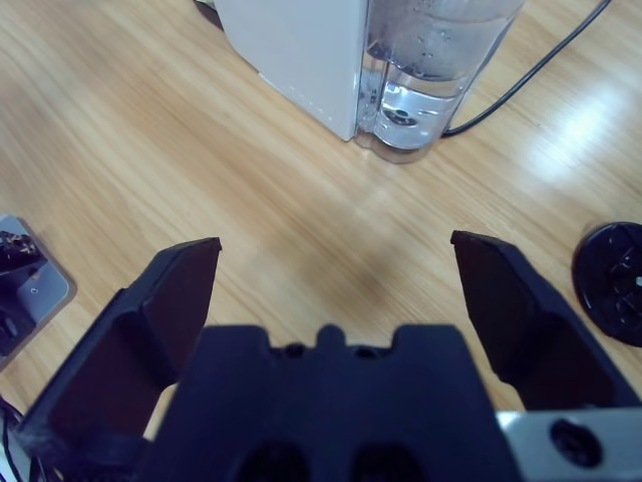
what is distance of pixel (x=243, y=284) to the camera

10.4 in, roughly.

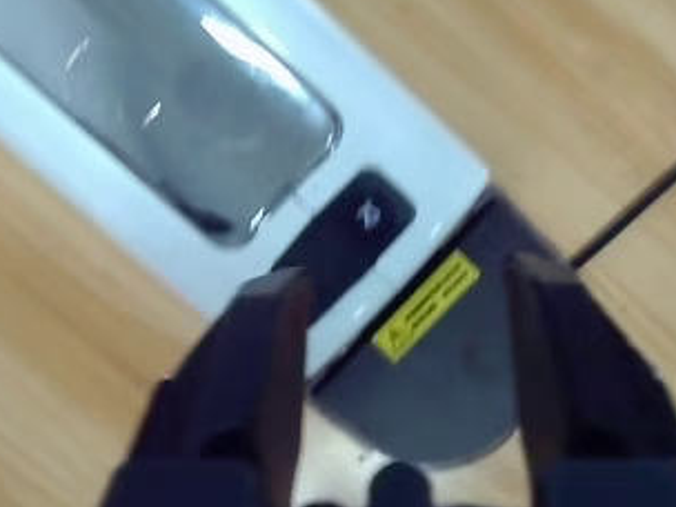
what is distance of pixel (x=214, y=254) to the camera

7.4 in, roughly.

